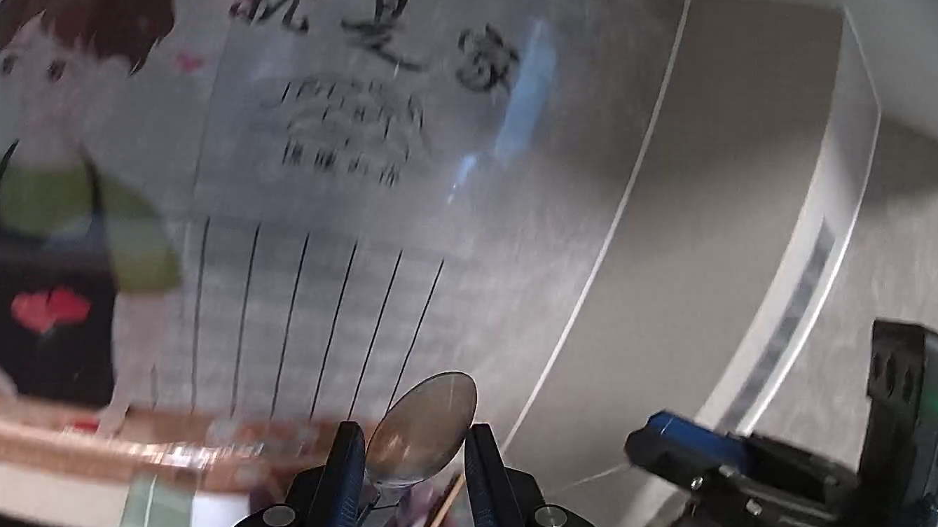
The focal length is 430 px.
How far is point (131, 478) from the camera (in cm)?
37.5
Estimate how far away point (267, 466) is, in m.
0.432
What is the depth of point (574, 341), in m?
0.467
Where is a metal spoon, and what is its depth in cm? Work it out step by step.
Pixel: (419, 432)
Endpoints: (371, 438), (419, 482)
Span in the image = sqrt((419 - 371)^2 + (482 - 438)^2) = 65 px
Real span: about 2.0 cm
Distance = focal length * real span / span in the image = 430 * 2.0 / 65 = 13.2 cm
